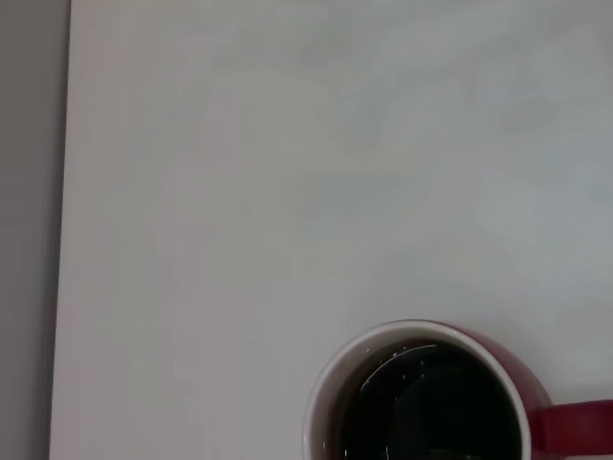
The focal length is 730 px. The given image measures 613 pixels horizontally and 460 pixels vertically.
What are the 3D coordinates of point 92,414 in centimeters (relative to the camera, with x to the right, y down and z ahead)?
(-11.2, 9.7, 39.0)

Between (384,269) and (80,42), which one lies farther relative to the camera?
(80,42)

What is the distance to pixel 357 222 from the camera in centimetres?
36.9

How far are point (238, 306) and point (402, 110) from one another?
0.13 meters

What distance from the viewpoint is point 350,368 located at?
0.922 feet

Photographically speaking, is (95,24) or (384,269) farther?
(95,24)

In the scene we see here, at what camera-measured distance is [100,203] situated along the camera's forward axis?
432 millimetres

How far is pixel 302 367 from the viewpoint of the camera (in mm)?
356

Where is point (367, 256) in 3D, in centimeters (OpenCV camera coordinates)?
(3.0, 1.3, 36.1)

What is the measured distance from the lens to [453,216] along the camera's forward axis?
0.35m

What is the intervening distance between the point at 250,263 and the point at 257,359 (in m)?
0.05

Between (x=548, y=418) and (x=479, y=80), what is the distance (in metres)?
0.18

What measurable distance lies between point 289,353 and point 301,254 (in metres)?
0.05

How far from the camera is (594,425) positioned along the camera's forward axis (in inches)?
9.76

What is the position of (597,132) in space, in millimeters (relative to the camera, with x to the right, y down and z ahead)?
(135, -45, 339)

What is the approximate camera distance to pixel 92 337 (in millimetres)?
406

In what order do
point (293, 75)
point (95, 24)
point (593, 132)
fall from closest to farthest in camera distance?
1. point (593, 132)
2. point (293, 75)
3. point (95, 24)

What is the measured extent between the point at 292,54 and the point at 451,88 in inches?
3.77

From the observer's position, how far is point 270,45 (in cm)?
42.3

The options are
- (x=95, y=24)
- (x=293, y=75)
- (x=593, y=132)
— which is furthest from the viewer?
(x=95, y=24)

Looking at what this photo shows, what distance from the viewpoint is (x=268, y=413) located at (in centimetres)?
35.5

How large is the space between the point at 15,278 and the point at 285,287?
150mm

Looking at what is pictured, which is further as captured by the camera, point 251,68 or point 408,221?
point 251,68
